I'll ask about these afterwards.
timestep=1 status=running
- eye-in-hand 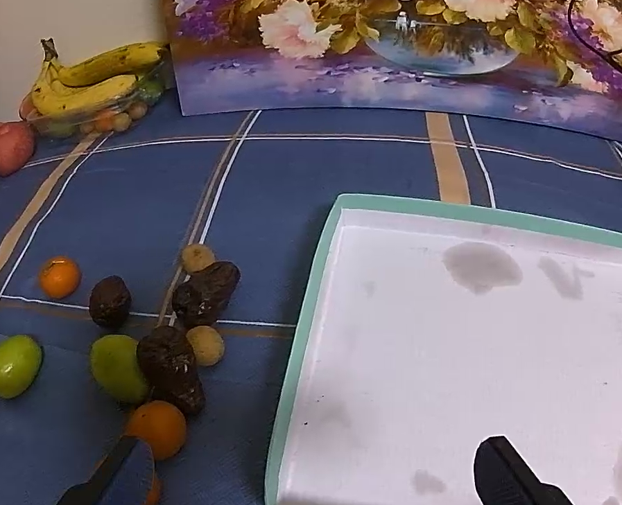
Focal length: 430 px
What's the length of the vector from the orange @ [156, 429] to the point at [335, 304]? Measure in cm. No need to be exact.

14

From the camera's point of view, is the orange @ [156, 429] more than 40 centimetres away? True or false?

false

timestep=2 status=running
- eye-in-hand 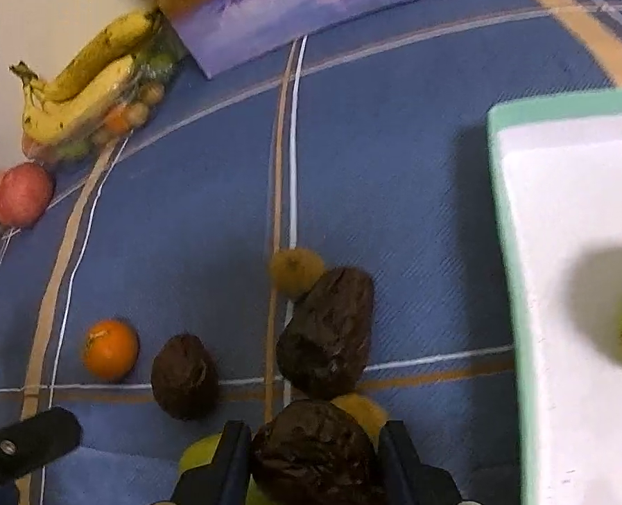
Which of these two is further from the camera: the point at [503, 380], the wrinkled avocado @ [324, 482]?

point at [503, 380]

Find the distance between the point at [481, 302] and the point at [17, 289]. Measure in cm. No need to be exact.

43

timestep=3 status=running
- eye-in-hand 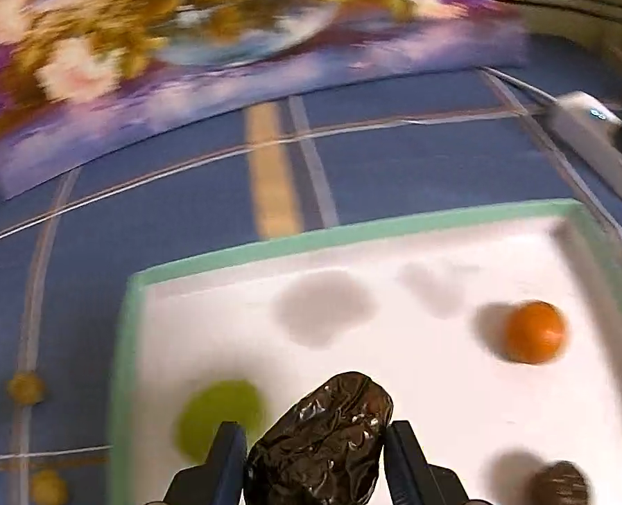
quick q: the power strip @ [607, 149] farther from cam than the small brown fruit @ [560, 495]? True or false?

true

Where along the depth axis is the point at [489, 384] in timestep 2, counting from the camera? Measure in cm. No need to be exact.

14

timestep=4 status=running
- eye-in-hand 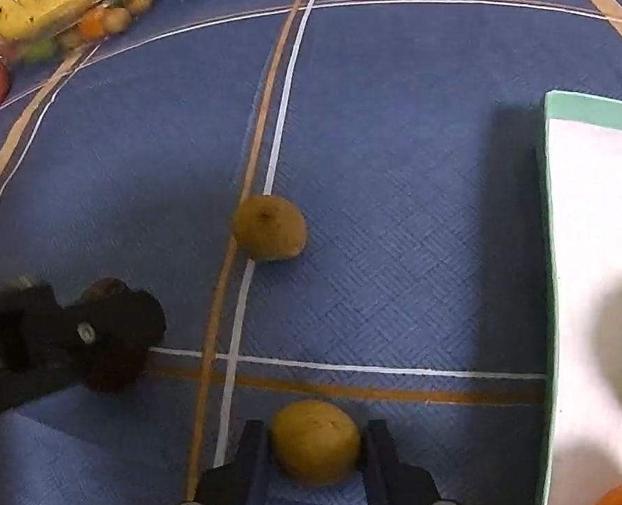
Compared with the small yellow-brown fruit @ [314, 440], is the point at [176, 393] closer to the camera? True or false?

false

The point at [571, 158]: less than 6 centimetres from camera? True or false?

false

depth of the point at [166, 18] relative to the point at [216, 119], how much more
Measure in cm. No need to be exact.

9

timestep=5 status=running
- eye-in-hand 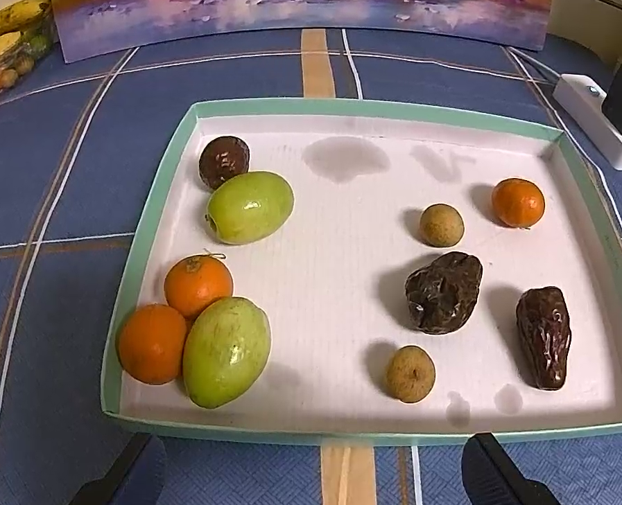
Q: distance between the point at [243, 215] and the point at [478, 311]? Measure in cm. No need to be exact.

14

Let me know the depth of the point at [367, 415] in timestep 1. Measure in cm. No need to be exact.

23

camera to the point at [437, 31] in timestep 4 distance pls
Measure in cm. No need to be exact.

20

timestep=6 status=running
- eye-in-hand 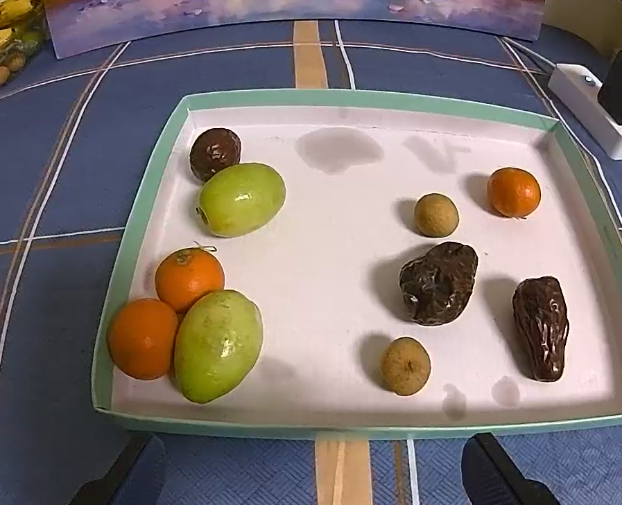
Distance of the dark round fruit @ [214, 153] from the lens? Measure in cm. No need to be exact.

25

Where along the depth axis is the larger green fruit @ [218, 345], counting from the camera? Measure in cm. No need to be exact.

17

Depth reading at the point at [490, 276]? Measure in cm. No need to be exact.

23

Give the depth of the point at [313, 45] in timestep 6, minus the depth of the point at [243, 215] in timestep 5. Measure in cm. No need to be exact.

16

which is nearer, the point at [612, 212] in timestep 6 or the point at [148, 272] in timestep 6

point at [148, 272] in timestep 6

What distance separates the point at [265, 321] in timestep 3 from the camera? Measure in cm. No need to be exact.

25

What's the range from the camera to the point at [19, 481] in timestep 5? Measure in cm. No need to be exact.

16

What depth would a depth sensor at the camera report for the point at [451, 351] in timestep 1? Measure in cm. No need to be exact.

25

